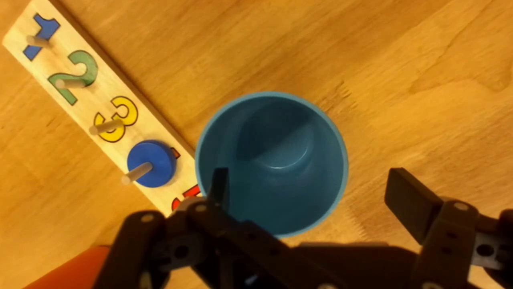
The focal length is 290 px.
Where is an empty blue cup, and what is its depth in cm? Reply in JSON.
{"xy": [276, 160], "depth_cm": 23.4}
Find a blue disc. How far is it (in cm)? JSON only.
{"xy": [152, 162], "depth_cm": 23.7}
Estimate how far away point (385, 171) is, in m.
0.23
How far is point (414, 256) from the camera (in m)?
0.09
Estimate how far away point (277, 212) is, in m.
0.18
